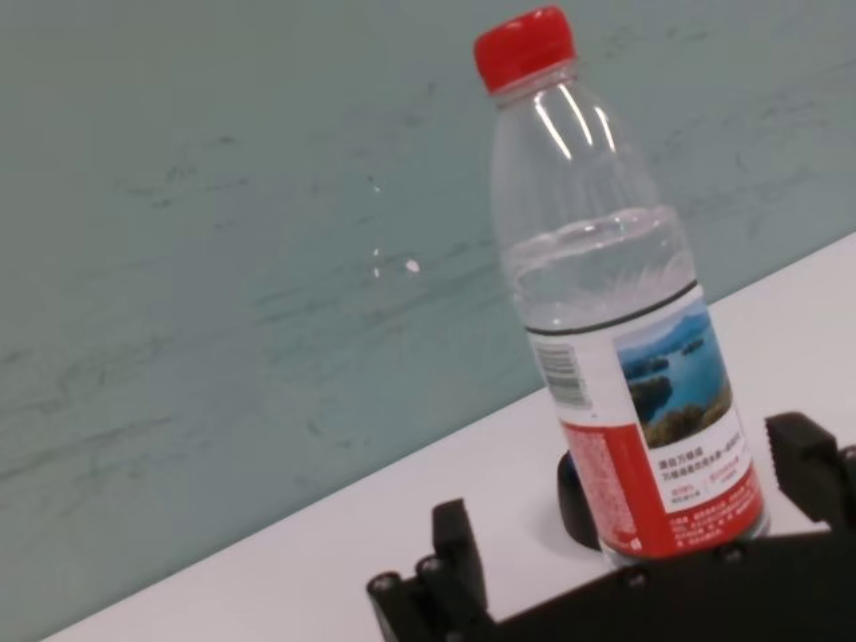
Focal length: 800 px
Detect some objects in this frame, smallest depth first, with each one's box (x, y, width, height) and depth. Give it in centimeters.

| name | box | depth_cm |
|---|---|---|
| clear plastic water bottle | [475, 7, 293, 556] | 26.2 |
| black round object | [558, 452, 43, 98] | 37.7 |

